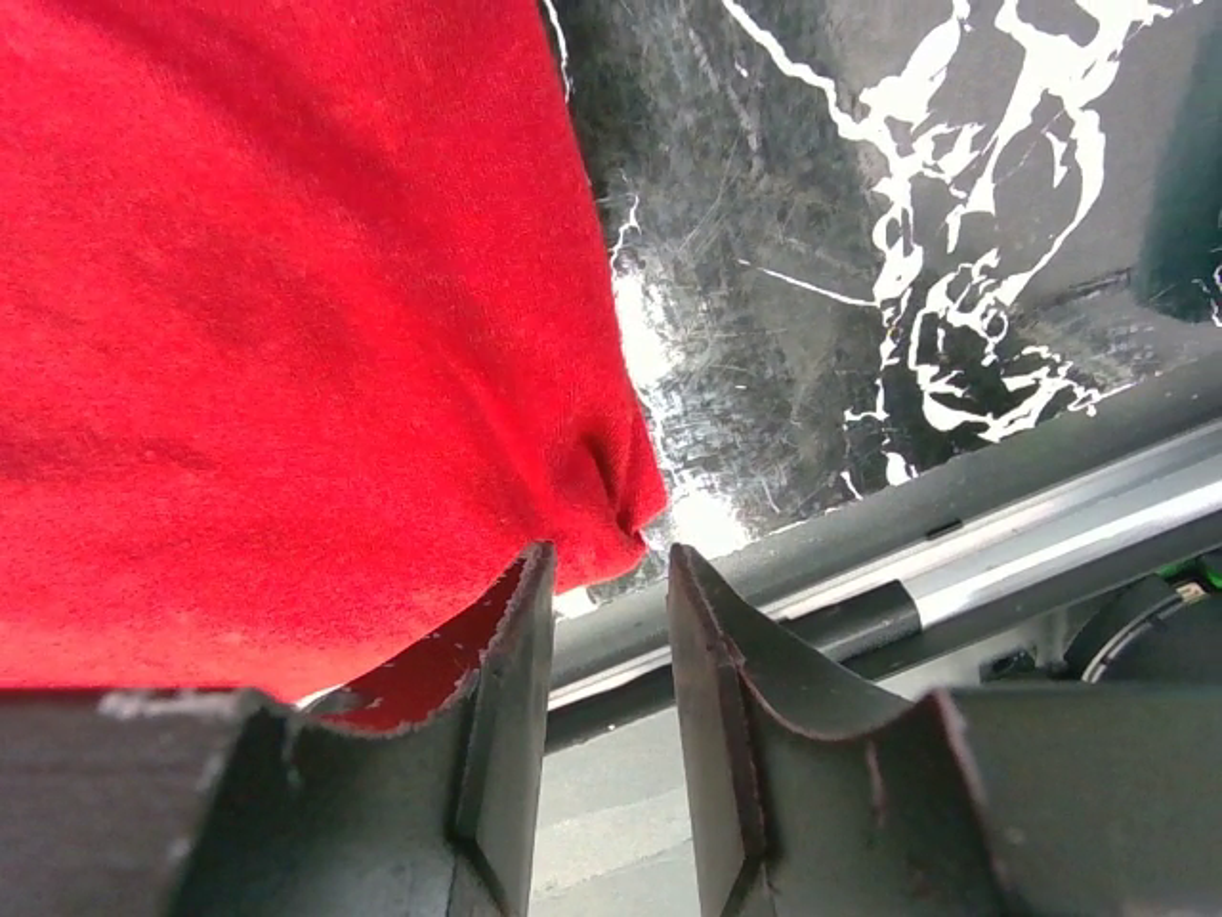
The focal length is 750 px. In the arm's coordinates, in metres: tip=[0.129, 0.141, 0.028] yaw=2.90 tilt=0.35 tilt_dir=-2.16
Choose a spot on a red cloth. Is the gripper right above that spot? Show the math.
Red cloth: at (312, 363)
Going straight down, the gripper lands at: (603, 527)
Error right in the image ≈ -0.051 m
Error up in the image ≈ 0.042 m
Image right, in the arm's axes = (cos(yaw), sin(yaw)) = (cos(2.90), sin(2.90)) = (-0.971, 0.239)
Image up, in the arm's axes = (-sin(yaw), cos(yaw)) = (-0.239, -0.971)
Move = error right × image right + error up × image up = -0.051 × (-0.971, 0.239) + 0.042 × (-0.239, -0.971) = (0.039, -0.053) m
Goal = tip + move = (0.129, 0.141) + (0.039, -0.053) = (0.168, 0.088) m
Distance to move = √(0.039² + (-0.053)²) = 0.066 m
Lined up (within 0.02 m)? 0.066 ≥ 0.02, so no
